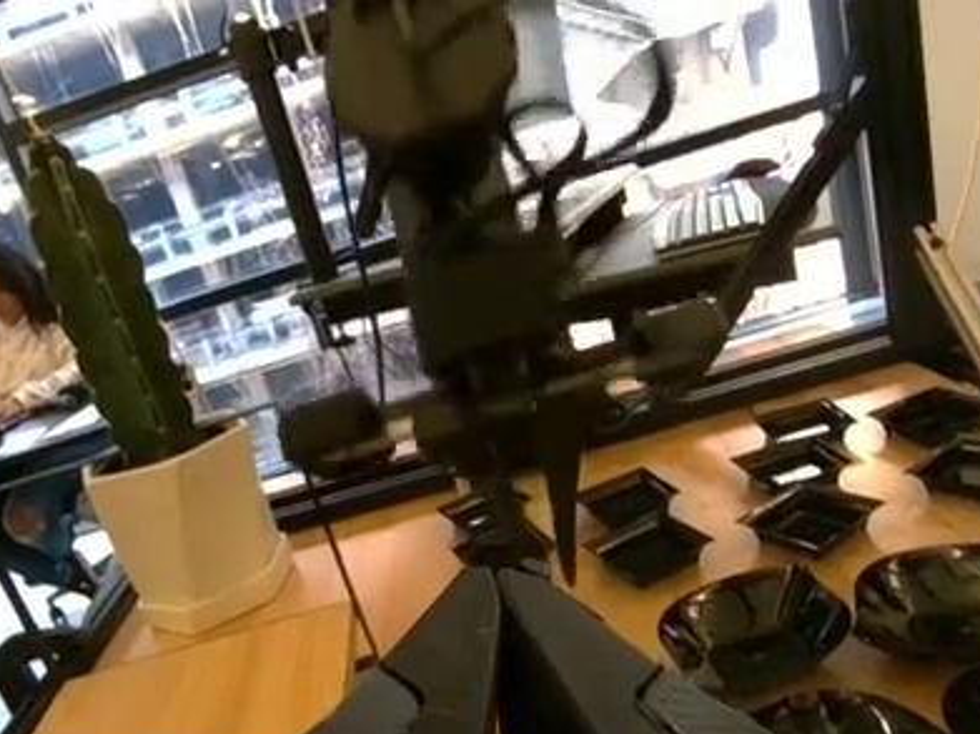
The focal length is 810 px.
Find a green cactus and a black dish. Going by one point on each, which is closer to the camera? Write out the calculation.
Green cactus: at (101, 291), depth ≈ 59.2 cm
Black dish: at (753, 627), depth ≈ 42.3 cm
Compare the depths: 42.3 < 59.2
Answer: black dish
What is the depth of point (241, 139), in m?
3.046
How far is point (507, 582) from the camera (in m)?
0.097
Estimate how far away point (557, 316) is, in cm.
31.8
